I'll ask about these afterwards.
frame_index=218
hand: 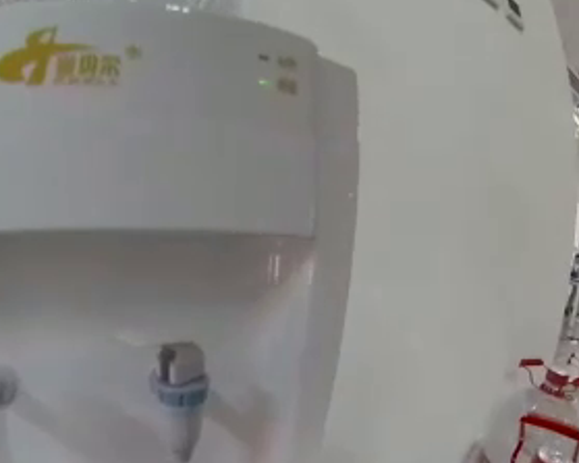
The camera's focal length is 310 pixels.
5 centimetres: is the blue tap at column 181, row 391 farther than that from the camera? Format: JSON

{"result": true}

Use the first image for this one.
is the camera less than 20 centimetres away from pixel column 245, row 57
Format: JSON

{"result": true}

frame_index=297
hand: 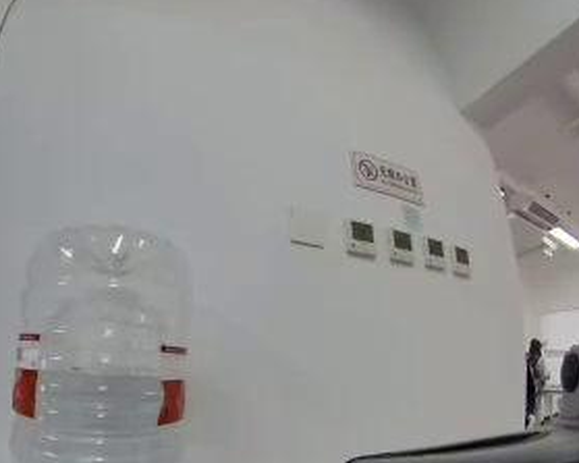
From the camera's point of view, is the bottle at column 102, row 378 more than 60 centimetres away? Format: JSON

{"result": false}

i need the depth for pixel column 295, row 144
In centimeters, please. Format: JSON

{"result_cm": 86.8}

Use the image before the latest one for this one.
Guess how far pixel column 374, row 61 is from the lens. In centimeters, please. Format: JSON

{"result_cm": 56.4}

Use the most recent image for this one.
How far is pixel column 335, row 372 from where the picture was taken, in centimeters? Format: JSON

{"result_cm": 67.0}

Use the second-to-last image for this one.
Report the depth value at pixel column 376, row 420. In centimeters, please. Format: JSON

{"result_cm": 56.8}

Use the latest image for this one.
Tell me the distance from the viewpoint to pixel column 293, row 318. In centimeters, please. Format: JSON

{"result_cm": 67.1}

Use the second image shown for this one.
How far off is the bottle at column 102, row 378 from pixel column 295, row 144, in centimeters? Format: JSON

{"result_cm": 74.5}

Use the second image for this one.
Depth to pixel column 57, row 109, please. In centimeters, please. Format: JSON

{"result_cm": 60.7}

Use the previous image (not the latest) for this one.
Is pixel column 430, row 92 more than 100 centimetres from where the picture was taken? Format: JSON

{"result": false}

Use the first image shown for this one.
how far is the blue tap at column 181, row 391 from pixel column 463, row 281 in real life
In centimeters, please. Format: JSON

{"result_cm": 69.4}

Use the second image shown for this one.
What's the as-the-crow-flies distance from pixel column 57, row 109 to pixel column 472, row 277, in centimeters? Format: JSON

{"result_cm": 127.6}

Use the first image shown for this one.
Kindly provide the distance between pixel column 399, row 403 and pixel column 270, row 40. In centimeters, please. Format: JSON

{"result_cm": 66.6}

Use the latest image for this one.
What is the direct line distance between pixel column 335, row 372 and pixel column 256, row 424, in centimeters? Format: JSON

{"result_cm": 21.8}

